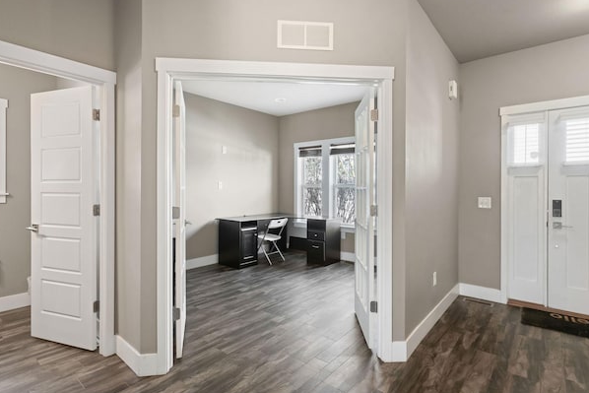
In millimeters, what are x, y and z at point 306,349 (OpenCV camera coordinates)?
(98, 1229, 2512)

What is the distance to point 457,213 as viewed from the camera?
149 inches

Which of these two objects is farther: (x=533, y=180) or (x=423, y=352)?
(x=533, y=180)

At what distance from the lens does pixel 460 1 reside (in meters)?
2.58

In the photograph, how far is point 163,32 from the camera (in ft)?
6.93

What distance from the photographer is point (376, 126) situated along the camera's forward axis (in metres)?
2.38

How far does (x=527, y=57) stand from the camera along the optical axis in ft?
11.2

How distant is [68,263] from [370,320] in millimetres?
2444

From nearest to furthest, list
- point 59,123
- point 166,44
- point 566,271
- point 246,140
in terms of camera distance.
point 166,44 → point 59,123 → point 566,271 → point 246,140

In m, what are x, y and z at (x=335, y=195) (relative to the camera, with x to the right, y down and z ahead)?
(0.78, -0.02, 5.95)

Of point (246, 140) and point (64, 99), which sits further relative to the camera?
point (246, 140)

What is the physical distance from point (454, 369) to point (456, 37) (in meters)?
3.02

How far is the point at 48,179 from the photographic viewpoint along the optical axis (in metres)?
2.55

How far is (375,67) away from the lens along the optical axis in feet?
7.48

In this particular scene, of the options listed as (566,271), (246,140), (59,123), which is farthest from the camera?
(246,140)

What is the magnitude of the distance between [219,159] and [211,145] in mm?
277

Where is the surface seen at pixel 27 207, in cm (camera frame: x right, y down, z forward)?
(-294, 12, 342)

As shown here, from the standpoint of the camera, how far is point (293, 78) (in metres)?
2.23

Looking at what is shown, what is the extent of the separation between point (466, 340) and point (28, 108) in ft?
16.1

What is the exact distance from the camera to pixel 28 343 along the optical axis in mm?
2562

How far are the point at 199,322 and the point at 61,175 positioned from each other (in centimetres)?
174

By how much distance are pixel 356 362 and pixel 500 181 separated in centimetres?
265

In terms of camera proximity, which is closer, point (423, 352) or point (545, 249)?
point (423, 352)
